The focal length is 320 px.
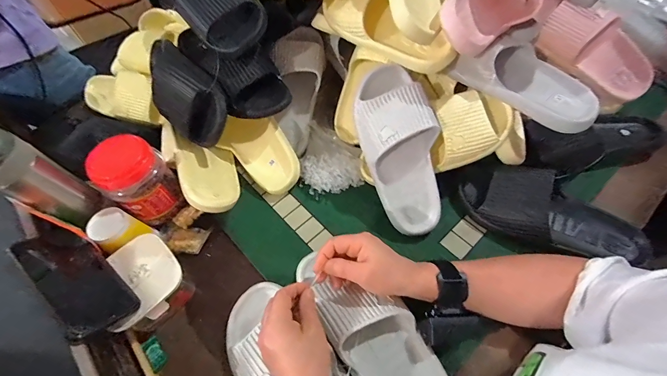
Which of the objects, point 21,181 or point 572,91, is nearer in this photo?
point 21,181

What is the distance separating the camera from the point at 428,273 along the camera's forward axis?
15.42 inches

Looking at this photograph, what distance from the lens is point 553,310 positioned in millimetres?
395

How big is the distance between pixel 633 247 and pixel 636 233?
24 millimetres

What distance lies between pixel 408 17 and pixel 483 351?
0.439m

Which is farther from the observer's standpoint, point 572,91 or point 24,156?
point 572,91

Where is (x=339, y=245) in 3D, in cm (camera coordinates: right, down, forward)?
(0.7, 7.0, 39.3)

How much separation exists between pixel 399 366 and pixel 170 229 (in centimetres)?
39.7

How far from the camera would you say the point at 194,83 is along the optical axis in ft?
1.538

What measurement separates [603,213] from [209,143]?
61.0 cm

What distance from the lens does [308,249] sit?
0.504 meters

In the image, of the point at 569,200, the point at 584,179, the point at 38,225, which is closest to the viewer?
the point at 38,225

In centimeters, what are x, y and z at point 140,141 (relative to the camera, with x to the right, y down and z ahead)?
(-28.7, -6.9, 47.8)

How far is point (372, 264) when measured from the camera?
0.387m

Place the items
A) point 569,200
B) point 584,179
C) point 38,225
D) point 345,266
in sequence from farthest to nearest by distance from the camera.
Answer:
point 584,179, point 569,200, point 38,225, point 345,266

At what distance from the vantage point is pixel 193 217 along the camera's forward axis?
0.529m

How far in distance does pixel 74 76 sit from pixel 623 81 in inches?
42.32

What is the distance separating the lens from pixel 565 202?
487 millimetres

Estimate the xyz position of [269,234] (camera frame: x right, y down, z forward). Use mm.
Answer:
(-105, 75, 524)

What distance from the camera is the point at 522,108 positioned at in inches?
18.76

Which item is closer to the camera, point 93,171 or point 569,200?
point 93,171

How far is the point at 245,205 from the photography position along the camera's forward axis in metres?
0.546

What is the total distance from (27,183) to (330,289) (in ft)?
1.351
